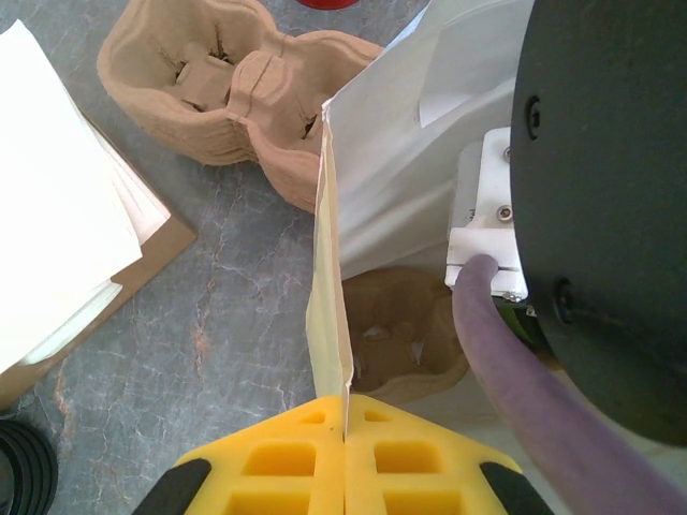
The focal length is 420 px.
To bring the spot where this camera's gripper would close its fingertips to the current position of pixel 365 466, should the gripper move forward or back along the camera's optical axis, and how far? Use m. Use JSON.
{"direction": "back", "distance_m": 0.031}

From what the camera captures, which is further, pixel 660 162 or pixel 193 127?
pixel 193 127

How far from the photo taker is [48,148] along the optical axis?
0.300 m

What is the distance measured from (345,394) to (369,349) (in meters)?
0.232

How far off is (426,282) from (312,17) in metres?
0.280

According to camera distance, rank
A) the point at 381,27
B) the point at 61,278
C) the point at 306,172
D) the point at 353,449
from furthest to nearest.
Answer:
the point at 381,27
the point at 61,278
the point at 306,172
the point at 353,449

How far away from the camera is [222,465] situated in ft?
0.205

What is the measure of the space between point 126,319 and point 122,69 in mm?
185

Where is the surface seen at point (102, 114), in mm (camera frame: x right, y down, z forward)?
(-209, -128, 371)

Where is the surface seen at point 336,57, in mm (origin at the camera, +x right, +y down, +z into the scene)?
(-1, -135, 282)

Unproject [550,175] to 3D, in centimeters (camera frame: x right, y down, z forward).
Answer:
(3.3, -1.3, 6.4)

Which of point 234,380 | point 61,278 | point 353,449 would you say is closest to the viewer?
point 353,449

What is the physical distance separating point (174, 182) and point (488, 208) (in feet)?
0.974

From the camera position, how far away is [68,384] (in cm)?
32.3

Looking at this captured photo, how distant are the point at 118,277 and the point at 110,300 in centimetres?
2.5

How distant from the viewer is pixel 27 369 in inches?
11.62

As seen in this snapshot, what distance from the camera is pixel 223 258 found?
0.347 m

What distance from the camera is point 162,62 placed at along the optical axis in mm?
300

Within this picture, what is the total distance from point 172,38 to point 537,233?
0.315 metres

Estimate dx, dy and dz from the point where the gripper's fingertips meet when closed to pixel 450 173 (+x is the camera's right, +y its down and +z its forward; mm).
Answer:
(45, -70, 82)

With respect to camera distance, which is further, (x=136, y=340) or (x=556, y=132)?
(x=136, y=340)

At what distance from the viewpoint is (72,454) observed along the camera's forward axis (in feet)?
1.028

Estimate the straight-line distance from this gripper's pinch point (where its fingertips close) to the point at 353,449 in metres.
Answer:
0.027

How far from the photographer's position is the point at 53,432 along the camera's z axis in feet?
1.037

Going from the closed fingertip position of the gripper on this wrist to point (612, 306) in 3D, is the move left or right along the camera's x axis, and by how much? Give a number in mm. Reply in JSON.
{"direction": "right", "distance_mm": 34}

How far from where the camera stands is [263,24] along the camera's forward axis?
0.915ft
